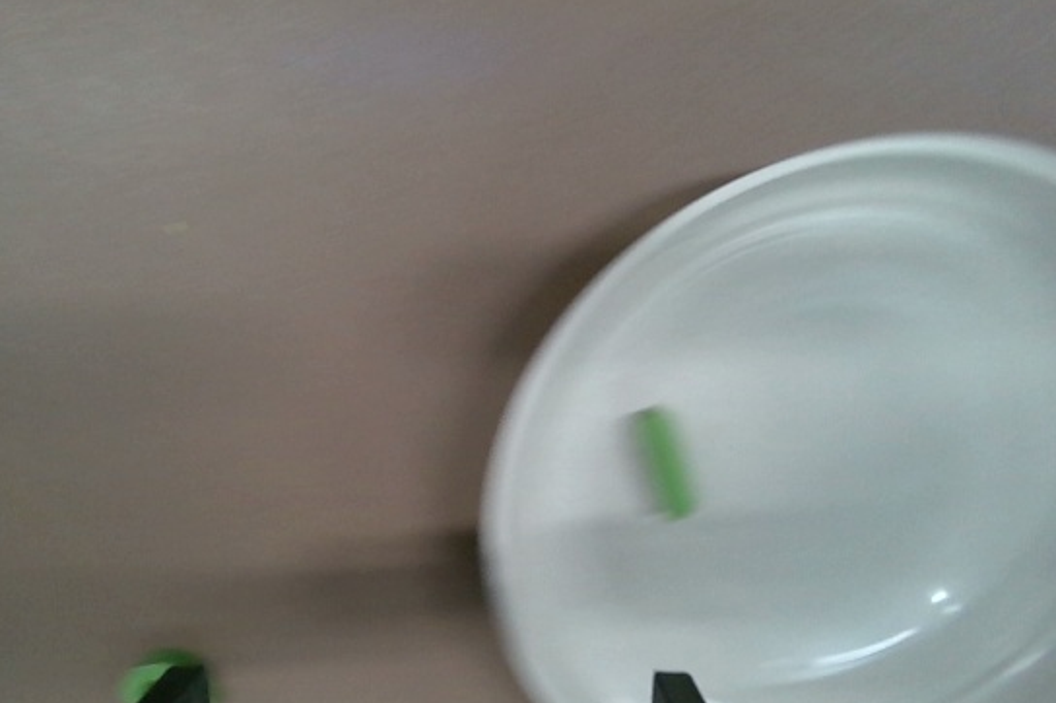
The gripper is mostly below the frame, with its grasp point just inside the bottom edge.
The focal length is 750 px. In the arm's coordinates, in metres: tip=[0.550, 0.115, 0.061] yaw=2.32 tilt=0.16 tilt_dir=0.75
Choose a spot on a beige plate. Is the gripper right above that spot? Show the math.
Beige plate: pixel (870, 334)
Where the gripper would land: (448, 552)
Gap right in the image ≈ 0.117 m
Gap up in the image ≈ 0.067 m
Image right, in the arm's axes = (cos(yaw), sin(yaw)) = (cos(2.32), sin(2.32)) = (-0.681, 0.732)
Image up, in the arm's axes = (-sin(yaw), cos(yaw)) = (-0.732, -0.681)
Move = gap right × image right + gap up × image up = 0.117 × (-0.681, 0.732) + 0.067 × (-0.732, -0.681) = (-0.129, 0.040) m
Goal = tip + move = (0.550, 0.115) + (-0.129, 0.040) = (0.421, 0.155) m
Distance to move = √((-0.129)² + 0.040²) = 0.135 m
Lined up (within 0.02 m)? 0.135 ≥ 0.02, so no
